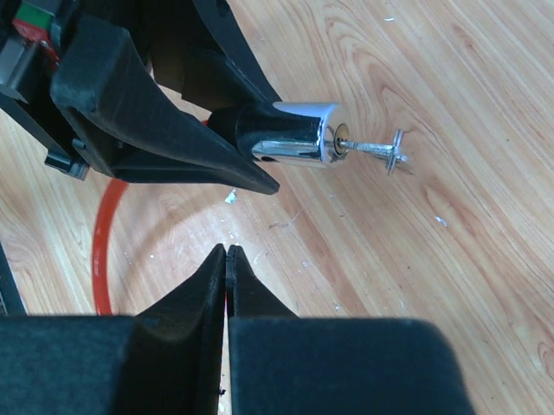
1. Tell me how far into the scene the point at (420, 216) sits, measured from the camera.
~283 millimetres
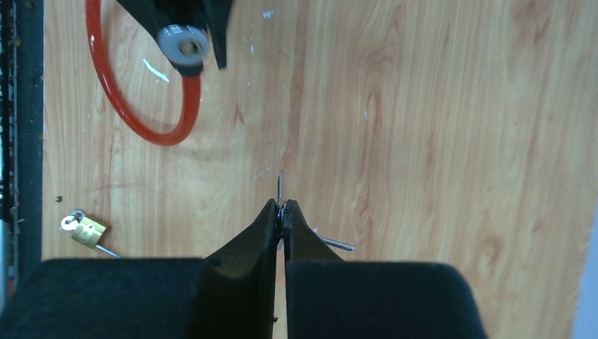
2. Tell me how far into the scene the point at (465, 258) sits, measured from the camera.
~405 millimetres
